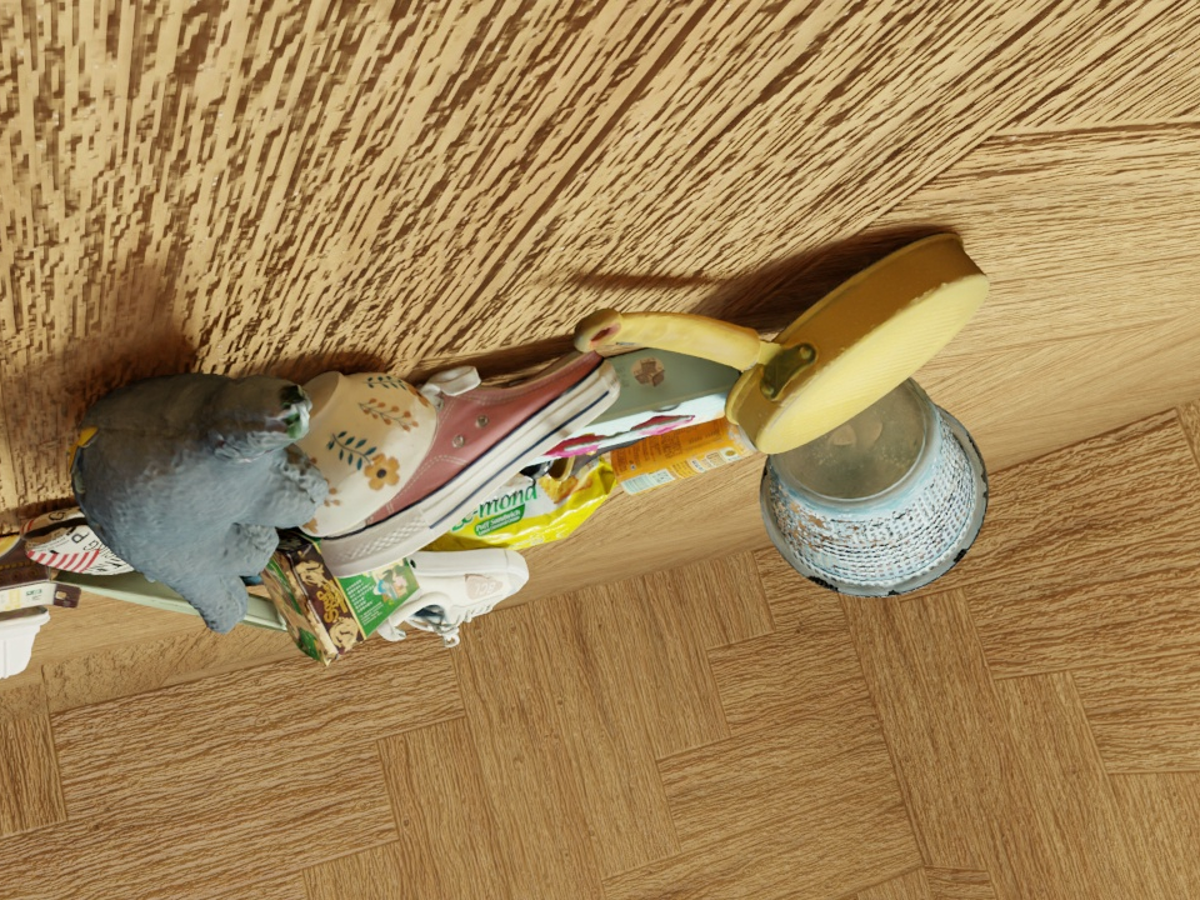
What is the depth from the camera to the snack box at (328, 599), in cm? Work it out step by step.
Edge pixels: (307, 655), (407, 559)
Physical span across the line of sight ≈ 12.1 cm
Span in pixels = √((407 − 307)² + (655 − 559)²) = 139 px
Focal length ≈ 1150 px
Depth = focal length × physical span ÷ span in pixels = 1150 × 12.1 ÷ 139 = 100.1 cm
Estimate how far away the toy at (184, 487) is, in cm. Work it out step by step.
Edge pixels: (215, 373), (217, 633)
Physical span across the line of sight ≈ 14.9 cm
Span in pixels = √((217 − 215)² + (633 − 373)²) = 260 px
Depth = focal length × physical span ÷ span in pixels = 1150 × 14.9 ÷ 260 = 65.9 cm
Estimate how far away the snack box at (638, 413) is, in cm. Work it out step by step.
Edge pixels: (534, 458), (724, 403)
Physical span across the line of sight ≈ 15.2 cm
Span in pixels = √((724 − 534)² + (458 − 403)²) = 198 px
Depth = focal length × physical span ÷ span in pixels = 1150 × 15.2 ÷ 198 = 88.3 cm
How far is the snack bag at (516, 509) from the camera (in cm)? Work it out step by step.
Edge pixels: (431, 544), (612, 493)
Physical span across the line of sight ≈ 20.6 cm
Span in pixels = √((612 − 431)² + (544 − 493)²) = 188 px
Depth = focal length × physical span ÷ span in pixels = 1150 × 20.6 ÷ 188 = 126.0 cm
